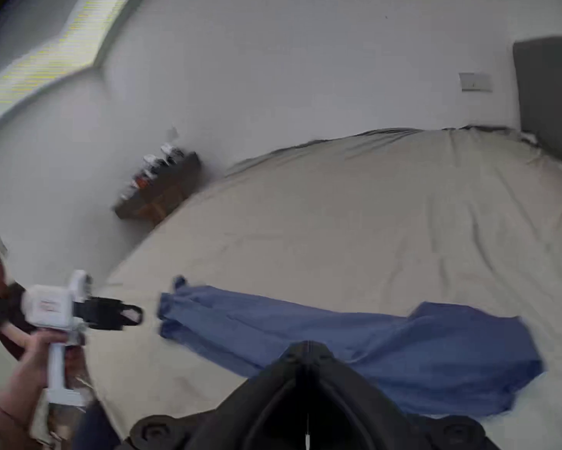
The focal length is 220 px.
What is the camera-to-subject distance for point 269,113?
1.30 meters

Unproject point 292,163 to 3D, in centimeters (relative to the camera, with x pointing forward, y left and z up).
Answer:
(107.2, -5.1, 30.9)

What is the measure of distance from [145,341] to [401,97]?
1427mm

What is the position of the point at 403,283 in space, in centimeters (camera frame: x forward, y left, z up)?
(29.6, -19.0, -8.9)

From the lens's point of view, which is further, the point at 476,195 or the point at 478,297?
the point at 476,195

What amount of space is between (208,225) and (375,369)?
76.4 cm

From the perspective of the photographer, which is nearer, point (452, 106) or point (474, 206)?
point (474, 206)

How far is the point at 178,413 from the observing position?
24.9 centimetres

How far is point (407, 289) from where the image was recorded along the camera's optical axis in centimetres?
28.4

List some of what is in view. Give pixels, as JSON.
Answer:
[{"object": "shirt", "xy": [378, 340]}]

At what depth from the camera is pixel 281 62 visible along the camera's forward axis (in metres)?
1.06

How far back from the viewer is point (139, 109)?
5.639 feet

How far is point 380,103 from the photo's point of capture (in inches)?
38.63

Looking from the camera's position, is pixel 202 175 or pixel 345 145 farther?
pixel 202 175

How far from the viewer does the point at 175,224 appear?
3.560ft

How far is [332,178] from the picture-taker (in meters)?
0.74

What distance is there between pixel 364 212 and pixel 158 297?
61.6cm

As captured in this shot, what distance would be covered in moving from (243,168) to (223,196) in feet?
1.34
